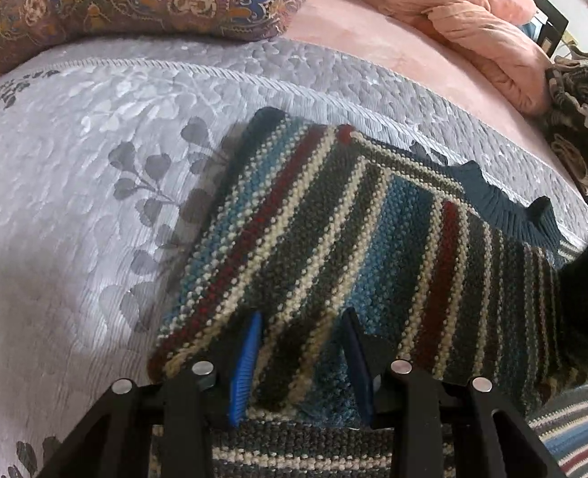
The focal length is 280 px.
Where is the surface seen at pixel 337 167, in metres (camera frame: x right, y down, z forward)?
(0.027, -0.044, 0.166)

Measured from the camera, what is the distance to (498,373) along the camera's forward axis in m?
0.120

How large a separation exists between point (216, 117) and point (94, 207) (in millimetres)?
113

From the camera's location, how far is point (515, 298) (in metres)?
0.146

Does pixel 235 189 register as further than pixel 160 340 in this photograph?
Yes

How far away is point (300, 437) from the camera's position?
99 millimetres

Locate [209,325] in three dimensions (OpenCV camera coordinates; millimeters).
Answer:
(-37, 38, 112)

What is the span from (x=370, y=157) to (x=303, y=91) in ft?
0.351

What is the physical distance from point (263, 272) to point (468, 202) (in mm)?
180

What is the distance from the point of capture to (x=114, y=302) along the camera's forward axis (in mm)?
121

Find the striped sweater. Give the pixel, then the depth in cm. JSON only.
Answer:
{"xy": [346, 253], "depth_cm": 13.9}

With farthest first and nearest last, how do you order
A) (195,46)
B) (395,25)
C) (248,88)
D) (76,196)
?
1. (395,25)
2. (195,46)
3. (248,88)
4. (76,196)

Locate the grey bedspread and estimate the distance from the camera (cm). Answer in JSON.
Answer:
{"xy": [76, 163], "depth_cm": 15.3}

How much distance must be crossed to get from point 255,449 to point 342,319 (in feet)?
0.239

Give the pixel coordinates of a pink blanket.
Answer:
(472, 14)

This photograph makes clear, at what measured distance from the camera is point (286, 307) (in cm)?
12.1

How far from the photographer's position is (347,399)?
105 millimetres

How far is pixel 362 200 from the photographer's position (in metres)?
0.158

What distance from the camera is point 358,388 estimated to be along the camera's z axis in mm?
79

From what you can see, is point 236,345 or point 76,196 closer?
point 236,345
